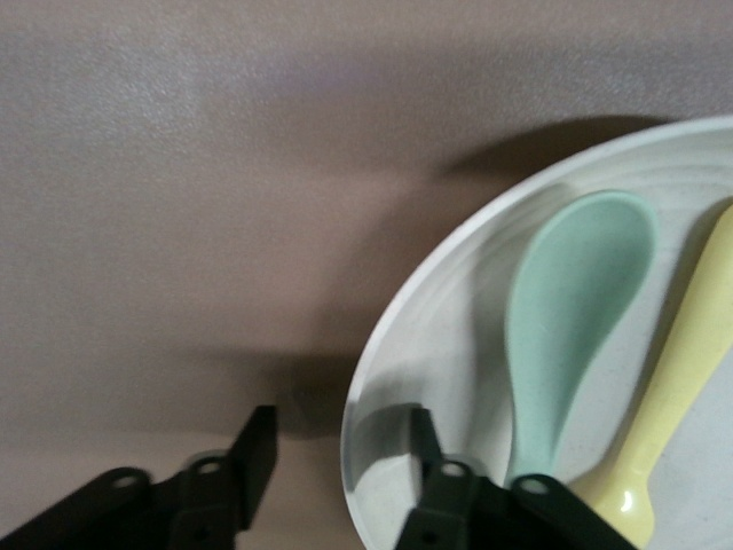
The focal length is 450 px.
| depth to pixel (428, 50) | 118mm. |
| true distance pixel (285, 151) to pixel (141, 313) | 73mm. |
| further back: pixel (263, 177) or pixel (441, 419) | Pixel (441, 419). |
